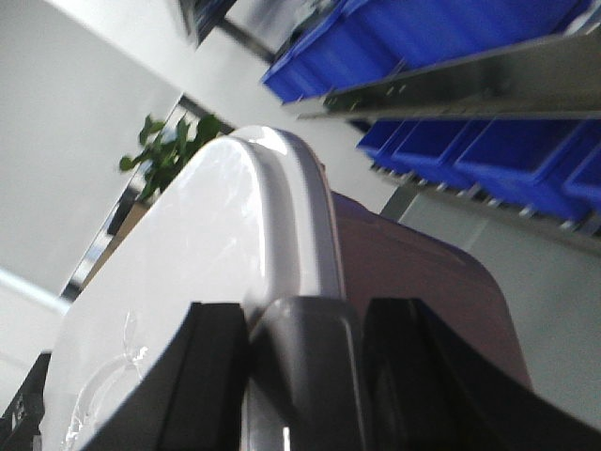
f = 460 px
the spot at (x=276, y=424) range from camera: 10.4 cm.
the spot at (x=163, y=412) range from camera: 7.8 cm.
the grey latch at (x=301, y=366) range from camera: 10.3 cm.
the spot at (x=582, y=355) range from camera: 116.6 cm.
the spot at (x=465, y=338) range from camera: 20.8 cm.
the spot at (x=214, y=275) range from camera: 16.7 cm.
